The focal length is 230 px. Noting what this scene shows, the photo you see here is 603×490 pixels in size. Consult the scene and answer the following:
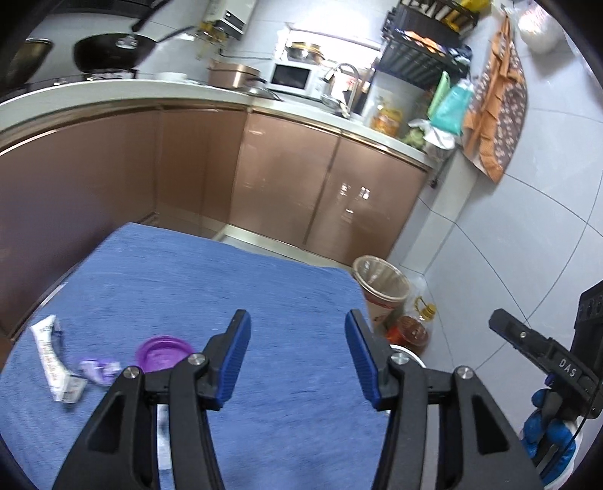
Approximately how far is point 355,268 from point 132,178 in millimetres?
837

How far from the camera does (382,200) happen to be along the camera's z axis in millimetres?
1048

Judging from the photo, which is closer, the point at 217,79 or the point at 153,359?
the point at 153,359

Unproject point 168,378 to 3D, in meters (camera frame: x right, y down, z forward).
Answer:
(-0.049, 0.047, 0.068)

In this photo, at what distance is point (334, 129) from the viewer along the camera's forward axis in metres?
0.921

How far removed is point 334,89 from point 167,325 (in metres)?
1.575

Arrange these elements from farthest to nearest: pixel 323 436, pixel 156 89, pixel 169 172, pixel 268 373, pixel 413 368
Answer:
1. pixel 169 172
2. pixel 156 89
3. pixel 268 373
4. pixel 323 436
5. pixel 413 368

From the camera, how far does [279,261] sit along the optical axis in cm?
50.0

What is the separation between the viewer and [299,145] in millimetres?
989

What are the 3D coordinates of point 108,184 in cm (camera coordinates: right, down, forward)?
(-43.0, -15.7, 37.3)

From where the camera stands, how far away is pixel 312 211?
1149mm

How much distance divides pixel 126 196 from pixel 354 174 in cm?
92.2

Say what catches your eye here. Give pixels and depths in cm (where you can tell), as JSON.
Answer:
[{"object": "white tube", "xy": [52, 362]}, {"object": "blue-clothed counter", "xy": [234, 294], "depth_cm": 39.2}]

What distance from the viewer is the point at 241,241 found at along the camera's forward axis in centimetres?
131.3

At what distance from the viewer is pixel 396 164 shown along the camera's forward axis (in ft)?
3.088

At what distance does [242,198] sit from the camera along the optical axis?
1181 millimetres

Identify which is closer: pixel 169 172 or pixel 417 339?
pixel 169 172

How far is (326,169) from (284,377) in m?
0.940
